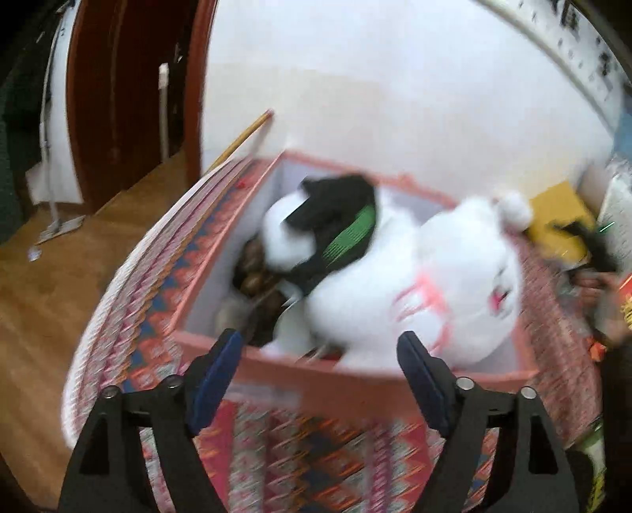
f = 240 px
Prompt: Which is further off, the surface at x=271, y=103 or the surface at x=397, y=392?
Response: Seen from the camera, of the surface at x=271, y=103 and the surface at x=397, y=392 the further one is the surface at x=271, y=103.

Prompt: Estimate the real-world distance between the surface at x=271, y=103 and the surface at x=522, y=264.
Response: Taking depth into account, the surface at x=271, y=103 and the surface at x=522, y=264 are 93.7 cm apart.

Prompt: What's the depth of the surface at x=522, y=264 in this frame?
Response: Seen from the camera, the surface at x=522, y=264 lies at a depth of 59.4 cm.

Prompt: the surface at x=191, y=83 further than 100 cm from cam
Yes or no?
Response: no

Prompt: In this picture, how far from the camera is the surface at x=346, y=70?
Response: Seen from the camera, the surface at x=346, y=70 lies at a depth of 49.7 cm.

